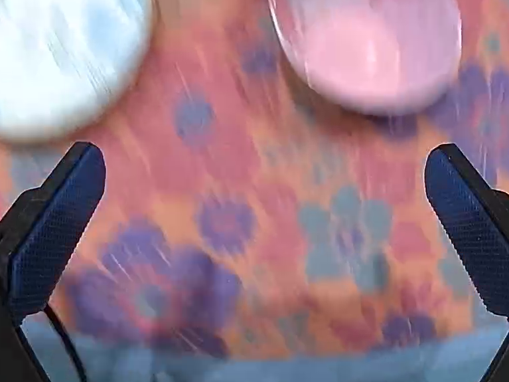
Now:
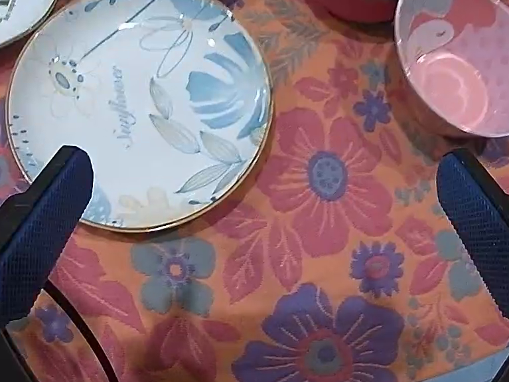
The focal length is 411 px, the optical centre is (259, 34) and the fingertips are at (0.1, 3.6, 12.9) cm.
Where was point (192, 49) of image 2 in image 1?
out of view
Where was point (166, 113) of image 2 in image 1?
[62, 41]
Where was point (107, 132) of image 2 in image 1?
[13, 54]
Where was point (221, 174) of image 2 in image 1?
[92, 101]
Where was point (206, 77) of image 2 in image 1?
[104, 13]
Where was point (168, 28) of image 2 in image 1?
out of view
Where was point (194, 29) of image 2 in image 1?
out of view
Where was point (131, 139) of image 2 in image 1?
[29, 62]
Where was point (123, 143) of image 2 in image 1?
[23, 65]
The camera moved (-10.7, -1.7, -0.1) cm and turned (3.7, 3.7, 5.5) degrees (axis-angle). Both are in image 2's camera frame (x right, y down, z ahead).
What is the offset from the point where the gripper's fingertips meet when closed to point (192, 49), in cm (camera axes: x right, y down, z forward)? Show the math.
In image 1: out of view, so can't triangulate
Depth ≈ 32.8 cm
Right of the camera = (x - centre x) · depth / focal length = (192 - 259) · 32.8 / 411 = -5.3 cm
Down from the camera = (y - centre y) · depth / focal length = (49 - 34) · 32.8 / 411 = 1.2 cm
Offset = (right, down, depth) - fingertips = (-5.3, 1.2, 32.8) - (0.1, 3.6, 12.9) = (-5.4, -2.4, 19.9) cm
If I closed now, would that point be between the fingertips? no
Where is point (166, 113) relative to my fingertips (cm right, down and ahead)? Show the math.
In image 1: (62, 41)
Lens distortion: too large to triangulate
Depth ≈ 29.4 cm
Right of the camera ≈ -6.9 cm
Down from the camera ≈ 5.8 cm
Offset = (right, down, depth) - fingertips = (-6.9, 5.8, 29.4) - (0.1, 3.6, 12.9) = (-7.0, 2.2, 16.5) cm
If I closed now, would that point be between the fingertips? no
